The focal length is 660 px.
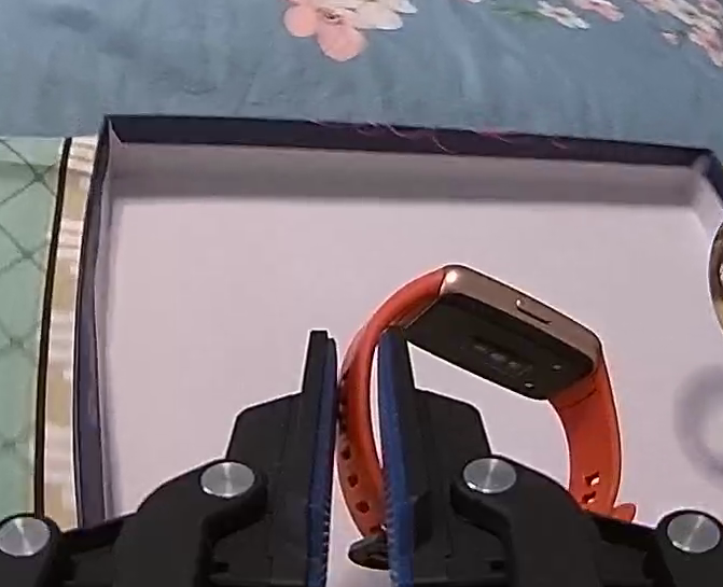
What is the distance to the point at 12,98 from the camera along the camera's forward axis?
35.7cm

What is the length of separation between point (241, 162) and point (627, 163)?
0.206m

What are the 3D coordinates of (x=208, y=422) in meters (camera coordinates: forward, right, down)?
(0.217, -0.051, 0.044)

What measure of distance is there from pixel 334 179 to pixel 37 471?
17.7 cm

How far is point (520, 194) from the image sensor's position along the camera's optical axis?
1.055 feet

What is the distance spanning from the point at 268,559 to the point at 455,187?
255mm

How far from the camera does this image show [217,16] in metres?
0.434

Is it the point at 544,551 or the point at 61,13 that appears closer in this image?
the point at 544,551

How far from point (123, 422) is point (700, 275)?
0.286 metres

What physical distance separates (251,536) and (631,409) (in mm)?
222

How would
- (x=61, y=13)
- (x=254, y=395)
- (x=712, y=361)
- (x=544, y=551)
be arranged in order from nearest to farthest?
(x=544, y=551) → (x=254, y=395) → (x=712, y=361) → (x=61, y=13)

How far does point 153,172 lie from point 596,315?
0.204m

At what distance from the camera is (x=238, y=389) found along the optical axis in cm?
22.7

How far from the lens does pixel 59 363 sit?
0.700ft

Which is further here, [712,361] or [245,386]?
[712,361]

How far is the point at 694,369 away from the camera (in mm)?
282

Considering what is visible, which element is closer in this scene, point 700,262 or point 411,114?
point 700,262

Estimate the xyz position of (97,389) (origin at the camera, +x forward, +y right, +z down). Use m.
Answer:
(0.209, -0.087, 0.034)

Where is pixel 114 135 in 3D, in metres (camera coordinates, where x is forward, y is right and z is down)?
(0.255, -0.102, -0.063)

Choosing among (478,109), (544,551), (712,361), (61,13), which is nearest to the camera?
(544,551)

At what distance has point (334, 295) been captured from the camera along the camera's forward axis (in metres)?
0.261

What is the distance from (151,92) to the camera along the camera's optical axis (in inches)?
15.66

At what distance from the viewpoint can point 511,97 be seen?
50.3 centimetres
